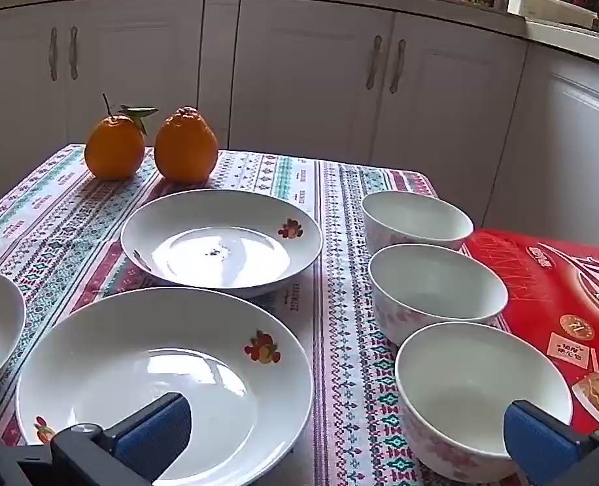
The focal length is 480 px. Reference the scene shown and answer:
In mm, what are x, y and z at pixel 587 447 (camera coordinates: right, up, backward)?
(57, -40, -78)

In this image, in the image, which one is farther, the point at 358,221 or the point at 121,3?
the point at 121,3

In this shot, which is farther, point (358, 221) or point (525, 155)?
point (525, 155)

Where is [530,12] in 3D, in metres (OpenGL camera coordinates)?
(0.594, 0.635, -1.091)

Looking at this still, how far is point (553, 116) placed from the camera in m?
1.014

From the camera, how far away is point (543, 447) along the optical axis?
0.094m

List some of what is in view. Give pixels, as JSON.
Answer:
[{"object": "near-middle plate", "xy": [163, 389]}]

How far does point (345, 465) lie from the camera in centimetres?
26.1

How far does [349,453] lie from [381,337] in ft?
0.391

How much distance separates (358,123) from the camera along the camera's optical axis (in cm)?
124.4

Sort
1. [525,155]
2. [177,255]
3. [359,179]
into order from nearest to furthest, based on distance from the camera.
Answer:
[177,255], [359,179], [525,155]

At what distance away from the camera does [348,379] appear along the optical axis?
326 millimetres

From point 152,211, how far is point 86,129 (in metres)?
0.908

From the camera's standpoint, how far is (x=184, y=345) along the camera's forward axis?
32.9 centimetres

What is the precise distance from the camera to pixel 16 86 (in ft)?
3.689

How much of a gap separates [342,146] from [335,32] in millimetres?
305

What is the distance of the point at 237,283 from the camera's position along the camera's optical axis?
41.2cm

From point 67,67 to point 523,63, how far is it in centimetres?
120.3
